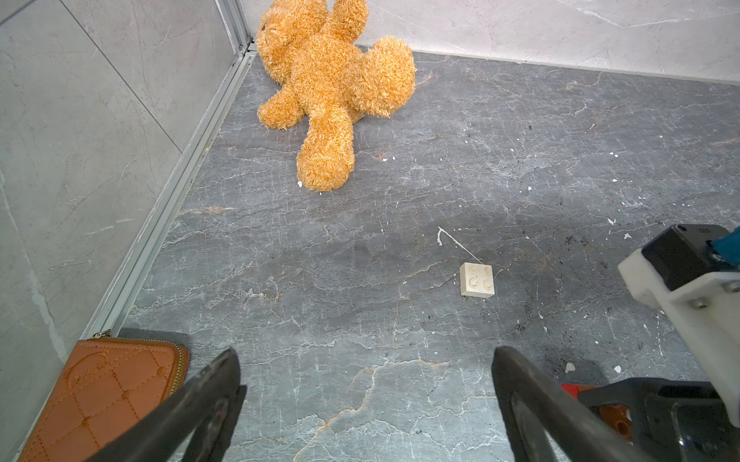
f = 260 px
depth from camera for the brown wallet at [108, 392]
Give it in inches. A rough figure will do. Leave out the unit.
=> 9
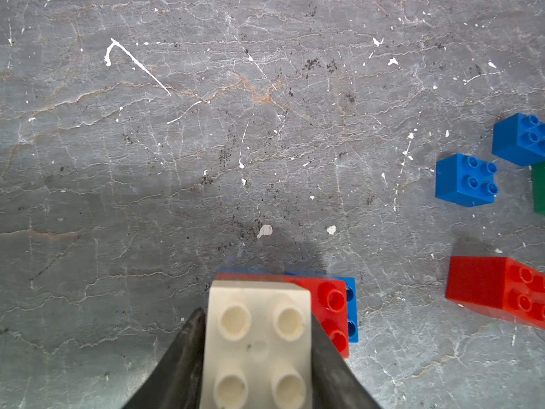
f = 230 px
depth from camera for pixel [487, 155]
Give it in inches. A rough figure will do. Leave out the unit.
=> 9
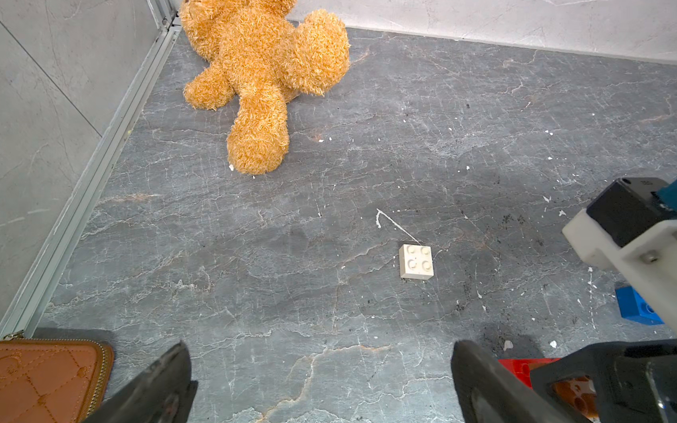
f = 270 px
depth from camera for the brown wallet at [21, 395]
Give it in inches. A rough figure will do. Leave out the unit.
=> 8
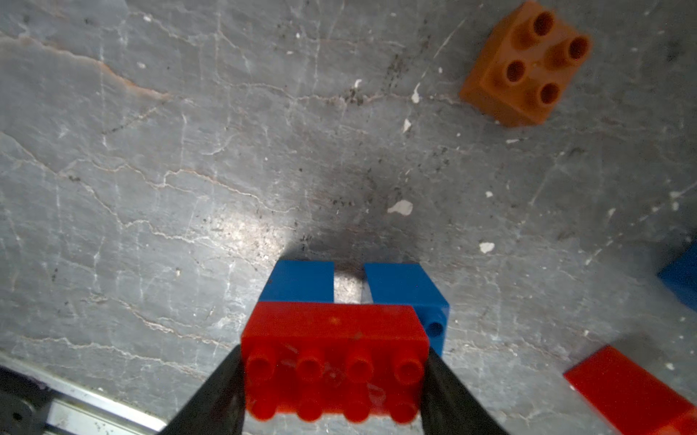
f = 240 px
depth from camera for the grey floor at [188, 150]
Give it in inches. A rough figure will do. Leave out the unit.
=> 5
